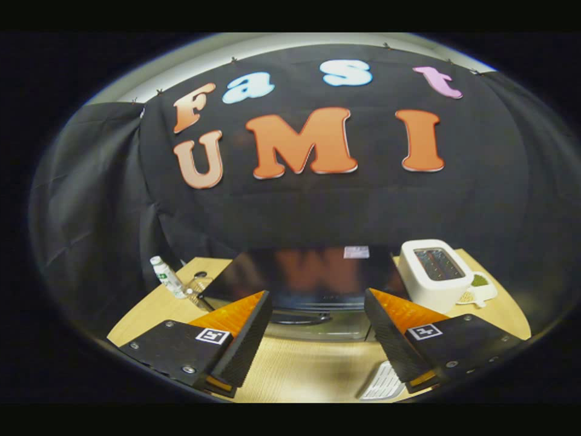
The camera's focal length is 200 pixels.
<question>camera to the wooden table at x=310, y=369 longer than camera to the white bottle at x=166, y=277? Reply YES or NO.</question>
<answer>NO</answer>
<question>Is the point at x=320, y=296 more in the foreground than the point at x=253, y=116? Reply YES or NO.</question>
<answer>YES</answer>
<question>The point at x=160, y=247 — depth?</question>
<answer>Around 105.1 centimetres</answer>
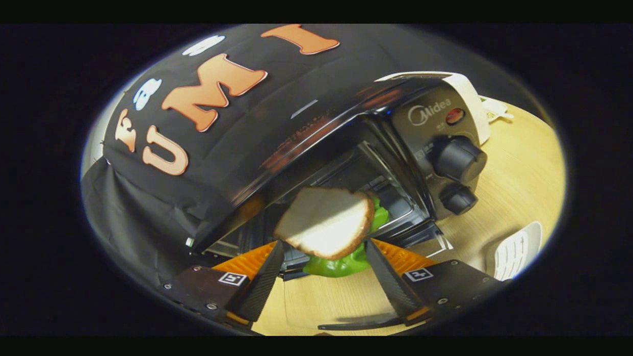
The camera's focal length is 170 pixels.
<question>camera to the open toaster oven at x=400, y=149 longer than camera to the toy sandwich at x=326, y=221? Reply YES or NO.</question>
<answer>NO</answer>
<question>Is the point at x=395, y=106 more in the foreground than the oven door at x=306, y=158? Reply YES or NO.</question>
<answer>YES</answer>
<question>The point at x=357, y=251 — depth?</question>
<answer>Around 13.1 centimetres</answer>
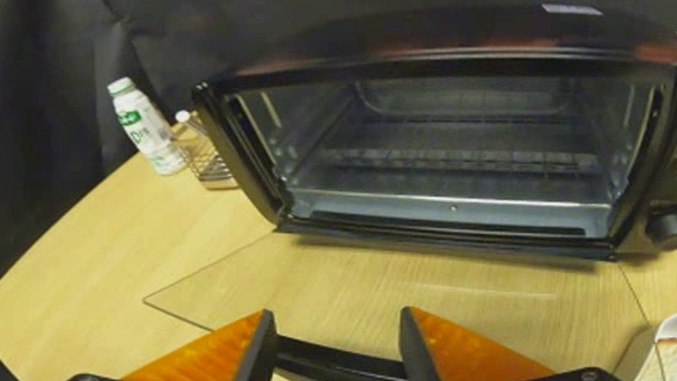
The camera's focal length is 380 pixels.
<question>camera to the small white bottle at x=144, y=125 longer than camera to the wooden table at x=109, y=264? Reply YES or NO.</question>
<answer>YES</answer>
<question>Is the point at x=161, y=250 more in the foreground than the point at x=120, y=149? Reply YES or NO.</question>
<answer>YES</answer>
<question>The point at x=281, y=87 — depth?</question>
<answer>Around 23.8 centimetres</answer>
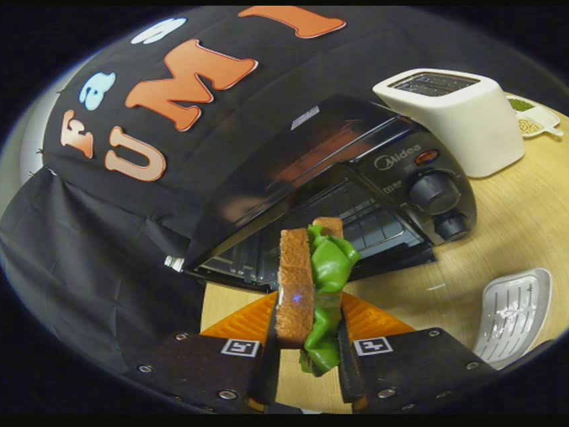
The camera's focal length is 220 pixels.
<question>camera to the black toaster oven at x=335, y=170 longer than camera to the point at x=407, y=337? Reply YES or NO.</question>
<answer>YES</answer>
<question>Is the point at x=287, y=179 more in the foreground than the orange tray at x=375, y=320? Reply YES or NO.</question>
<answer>NO</answer>
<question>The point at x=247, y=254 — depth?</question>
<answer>Around 38.7 centimetres</answer>
